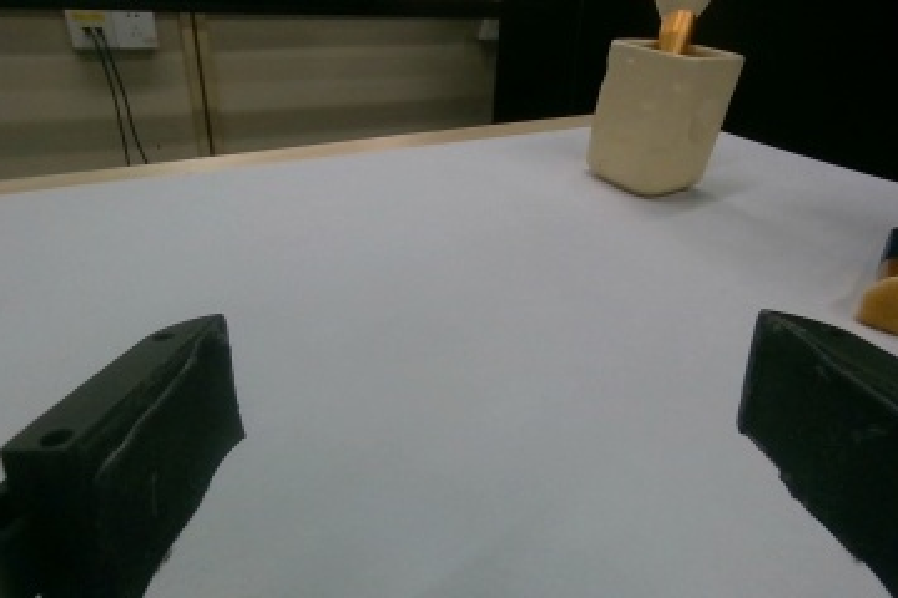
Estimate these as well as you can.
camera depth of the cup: 41 centimetres.
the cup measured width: 10 centimetres.
